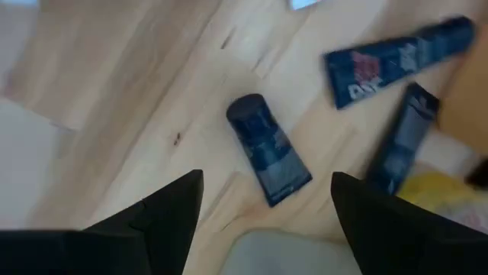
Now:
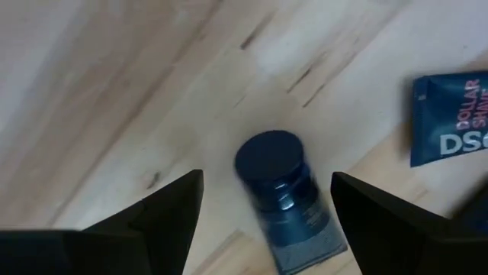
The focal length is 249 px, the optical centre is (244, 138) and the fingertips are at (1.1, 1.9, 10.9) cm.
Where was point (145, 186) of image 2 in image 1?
[172, 142]
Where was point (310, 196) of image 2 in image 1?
[275, 130]
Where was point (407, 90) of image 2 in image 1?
[324, 61]
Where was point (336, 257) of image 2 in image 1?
[305, 187]
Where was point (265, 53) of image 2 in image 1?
[236, 50]
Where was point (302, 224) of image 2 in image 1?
[273, 150]
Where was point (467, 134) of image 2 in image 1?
[362, 83]
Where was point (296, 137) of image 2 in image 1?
[262, 96]
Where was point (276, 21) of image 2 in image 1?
[238, 31]
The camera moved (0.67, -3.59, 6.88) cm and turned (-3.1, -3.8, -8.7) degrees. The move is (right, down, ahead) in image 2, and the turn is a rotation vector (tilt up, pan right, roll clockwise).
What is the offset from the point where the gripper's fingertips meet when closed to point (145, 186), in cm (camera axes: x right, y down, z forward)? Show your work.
Match in image 1: (172, 142)
Lens distortion: small
Without the rotation = (172, 142) rotated by (3.1, 3.8, 8.7) degrees = (191, 119)
Parallax in y = 119 - 186 = -67 px
Pixels from centre = 119 - 138 = -19 px
Depth = (focal length * move down - pixels from centre * move ahead) / parallax = (249 * (-3.59) - (-19) * 6.88) / (-67) = (-893.91 - (-130.72)) / (-67) = -763.19 / (-67) = 11.4 cm
Right of the camera = (x - centre x) * depth / focal length = (145 - 244) * 11.4 / 249 = -4.5 cm
Down from the camera = (y - centre y) * depth / focal length = (186 - 138) * 11.4 / 249 = 2.2 cm
Offset = (right, down, depth) - fingertips = (-4.5, 2.2, 11.4) - (1.1, 1.9, 10.9) = (-5.6, 0.3, 0.5) cm
Would the fingertips close on that exact spot? no
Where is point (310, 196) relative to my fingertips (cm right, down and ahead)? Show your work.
Match in image 1: (275, 130)
Lens distortion: small
Without the rotation = (275, 130) rotated by (3.1, 3.8, 8.7) degrees = (294, 122)
Parallax in y = 122 - 196 = -74 px
Pixels from centre = 122 - 138 = -16 px
Depth = (focal length * move down - pixels from centre * move ahead) / parallax = (249 * (-3.59) - (-16) * 6.88) / (-74) = (-893.91 - (-110.08)) / (-74) = -783.83 / (-74) = 10.6 cm
Right of the camera = (x - centre x) * depth / focal length = (310 - 244) * 10.6 / 249 = 2.8 cm
Down from the camera = (y - centre y) * depth / focal length = (196 - 138) * 10.6 / 249 = 2.5 cm
Offset = (right, down, depth) - fingertips = (2.8, 2.5, 10.6) - (1.1, 1.9, 10.9) = (1.7, 0.6, -0.3) cm
Would the fingertips close on that exact spot? yes
